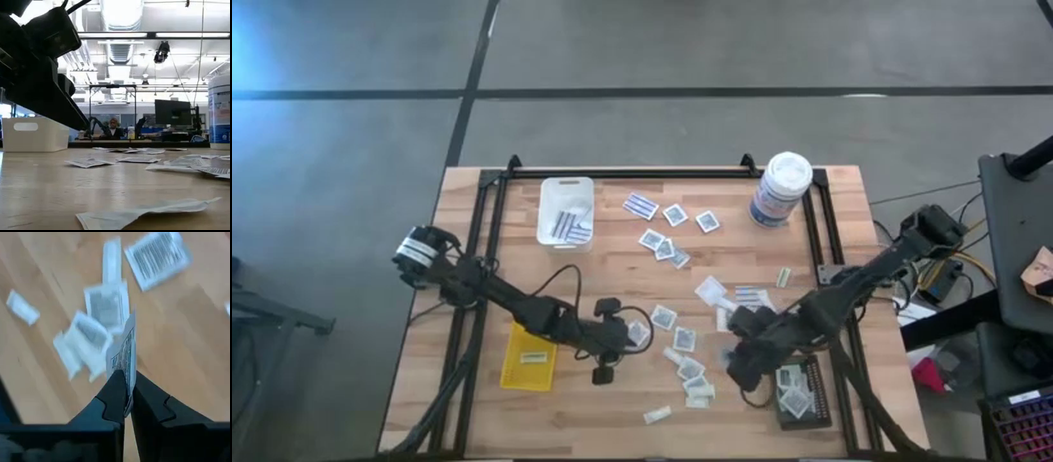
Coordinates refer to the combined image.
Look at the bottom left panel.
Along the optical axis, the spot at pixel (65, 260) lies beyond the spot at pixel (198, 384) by 0.051 m.
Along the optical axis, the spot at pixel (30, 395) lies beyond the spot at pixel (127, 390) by 0.181 m.
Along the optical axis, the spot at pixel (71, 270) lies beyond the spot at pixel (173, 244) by 0.044 m.
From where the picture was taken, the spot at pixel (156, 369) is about 0.213 m away.
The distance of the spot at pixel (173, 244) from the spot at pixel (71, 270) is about 0.117 m.
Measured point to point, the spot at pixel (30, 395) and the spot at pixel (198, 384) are 0.205 m apart.
